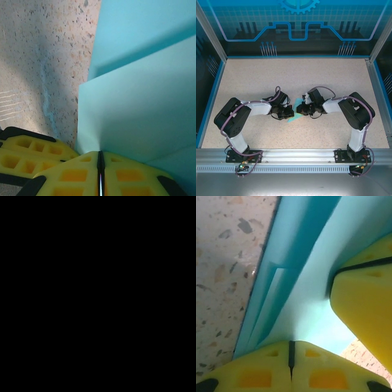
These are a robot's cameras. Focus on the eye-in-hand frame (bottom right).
According to the wrist camera, the paper at (337, 230) sits relative to the claw's center line at 0.05 m up.
The picture puts the paper at (337, 230) at a depth of 0.08 m.
